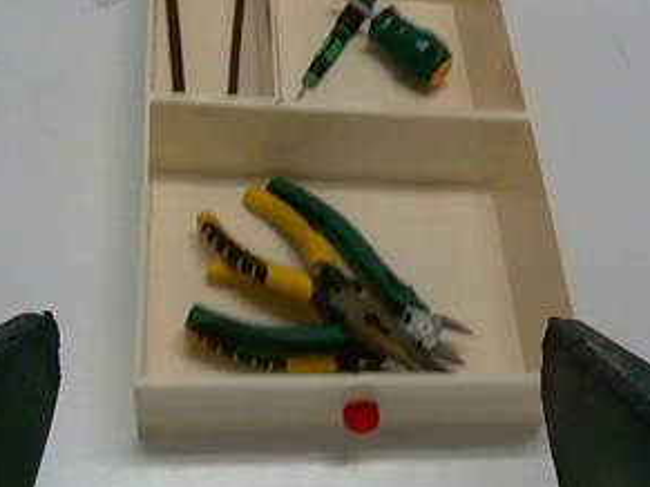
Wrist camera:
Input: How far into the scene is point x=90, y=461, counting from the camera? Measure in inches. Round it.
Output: 17 in
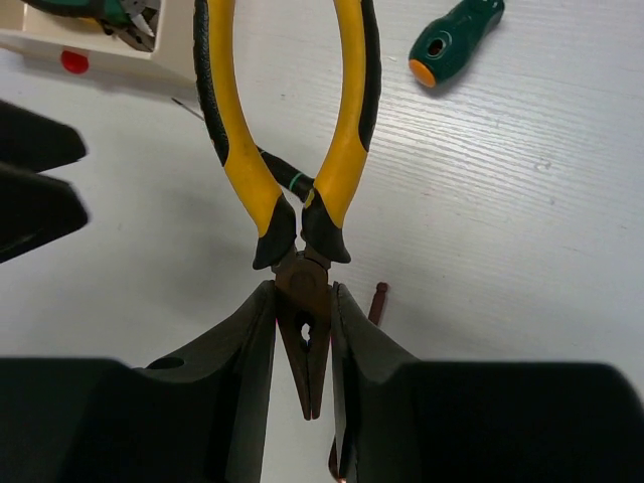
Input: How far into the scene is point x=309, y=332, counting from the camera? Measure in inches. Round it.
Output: 6 in
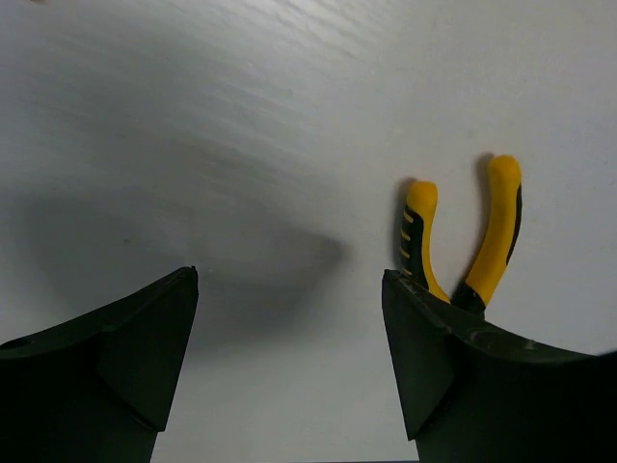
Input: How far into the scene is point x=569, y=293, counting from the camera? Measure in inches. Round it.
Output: 9 in
